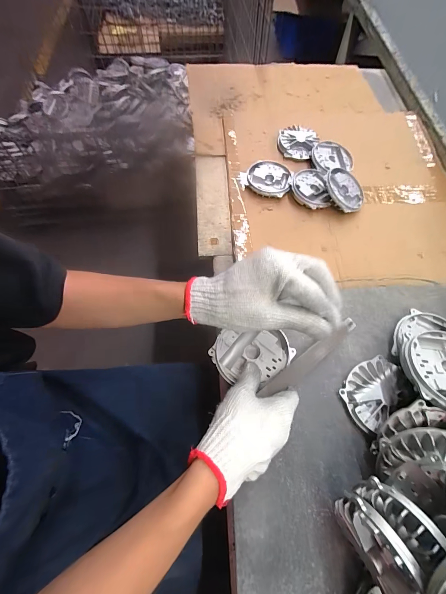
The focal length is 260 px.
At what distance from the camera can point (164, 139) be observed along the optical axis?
4.413ft

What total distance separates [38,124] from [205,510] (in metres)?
1.716

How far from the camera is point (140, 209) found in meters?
1.460

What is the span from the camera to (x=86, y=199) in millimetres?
1422

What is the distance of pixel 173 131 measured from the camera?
1.330 m

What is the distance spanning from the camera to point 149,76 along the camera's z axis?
139.5 centimetres

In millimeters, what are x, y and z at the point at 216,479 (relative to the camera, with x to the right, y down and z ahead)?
(-6, 176, 239)

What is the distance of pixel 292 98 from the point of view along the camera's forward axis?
2.801 feet

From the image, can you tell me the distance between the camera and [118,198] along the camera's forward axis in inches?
56.43

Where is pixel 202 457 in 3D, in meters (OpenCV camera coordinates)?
(-0.020, 0.159, 0.247)

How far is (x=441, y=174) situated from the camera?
2.292 feet

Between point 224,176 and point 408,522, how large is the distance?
71.9 centimetres

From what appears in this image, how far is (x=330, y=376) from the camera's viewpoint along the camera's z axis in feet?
1.232

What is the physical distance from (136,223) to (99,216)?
7.27 inches

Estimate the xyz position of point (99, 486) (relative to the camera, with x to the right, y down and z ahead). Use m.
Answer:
(-0.182, 0.286, 0.381)

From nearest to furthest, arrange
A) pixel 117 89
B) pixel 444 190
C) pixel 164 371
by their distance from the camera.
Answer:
pixel 164 371 → pixel 444 190 → pixel 117 89

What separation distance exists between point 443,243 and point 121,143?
1.319 meters

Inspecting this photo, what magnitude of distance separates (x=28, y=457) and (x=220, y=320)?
0.230m

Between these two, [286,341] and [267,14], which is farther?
[267,14]

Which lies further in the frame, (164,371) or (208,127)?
(208,127)

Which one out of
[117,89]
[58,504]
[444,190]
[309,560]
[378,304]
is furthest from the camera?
[117,89]

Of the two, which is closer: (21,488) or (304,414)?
(21,488)

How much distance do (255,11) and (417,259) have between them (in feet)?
3.871
